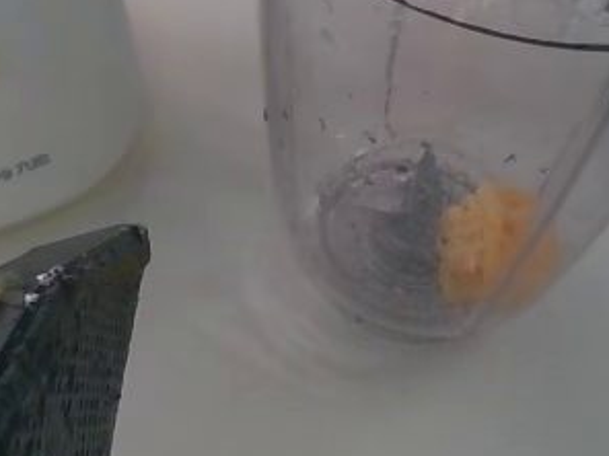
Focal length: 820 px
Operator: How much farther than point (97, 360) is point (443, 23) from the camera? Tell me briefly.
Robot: By about 6.0 centimetres.
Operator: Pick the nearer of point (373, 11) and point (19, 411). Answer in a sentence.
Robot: Point (19, 411) is closer to the camera.
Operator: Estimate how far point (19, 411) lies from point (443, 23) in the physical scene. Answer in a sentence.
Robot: I'd say 10.6 centimetres.
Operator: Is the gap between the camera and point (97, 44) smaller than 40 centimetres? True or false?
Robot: True.
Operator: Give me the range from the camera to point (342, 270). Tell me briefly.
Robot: Around 26.8 centimetres.
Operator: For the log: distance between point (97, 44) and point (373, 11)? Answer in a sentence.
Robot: It's about 15.0 centimetres.
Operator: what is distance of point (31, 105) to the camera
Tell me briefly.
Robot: Around 26.6 centimetres.
